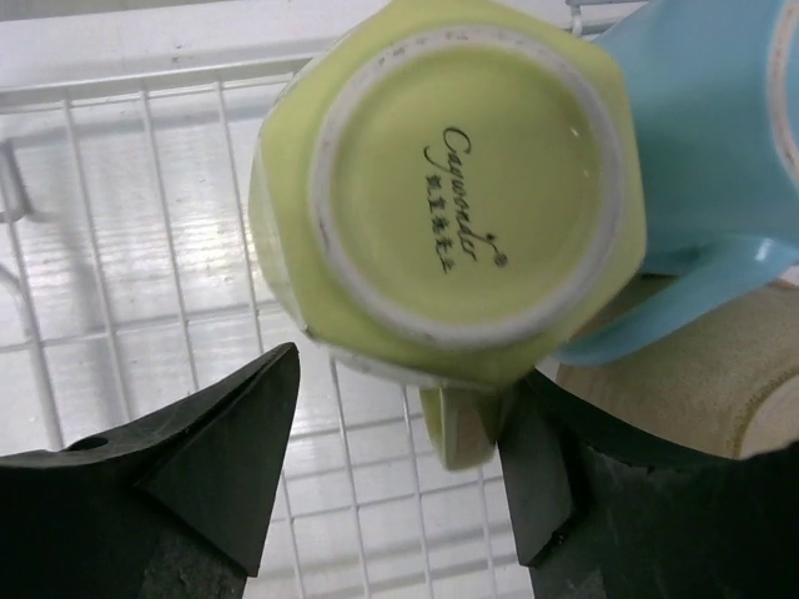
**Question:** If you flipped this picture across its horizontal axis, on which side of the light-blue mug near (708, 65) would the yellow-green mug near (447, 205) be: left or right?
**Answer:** Left.

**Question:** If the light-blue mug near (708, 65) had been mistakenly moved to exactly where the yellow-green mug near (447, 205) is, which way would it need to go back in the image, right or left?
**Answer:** Right.

